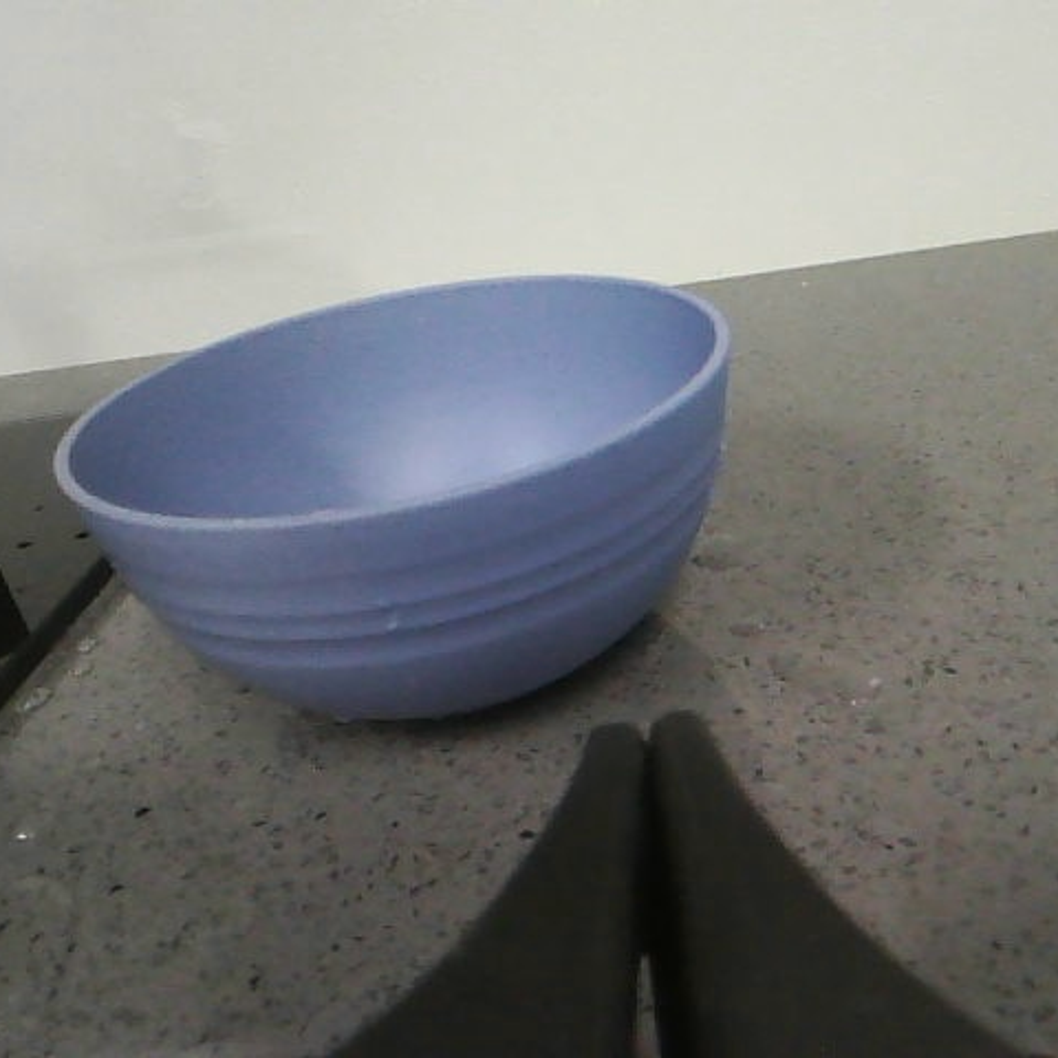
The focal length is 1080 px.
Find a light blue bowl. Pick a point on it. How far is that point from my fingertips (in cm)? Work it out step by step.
Where the fingertips would meet: pixel (658, 799), depth: about 11.7 cm
Light blue bowl: pixel (459, 463), depth: about 32.0 cm
Ahead = object depth - fingertip depth = 32.0 - 11.7 = 20.3 cm
Right of the fingertips: about -5.8 cm
Down from the fingertips: about -4.4 cm
Distance = sqrt(ahead^2 + right^2 + down^2) = sqrt(20.3^2 + (-5.8)^2 + (-4.4)^2) = 21.6 cm
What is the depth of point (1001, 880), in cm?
18.7
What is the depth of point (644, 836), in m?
0.089
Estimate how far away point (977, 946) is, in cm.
17.6
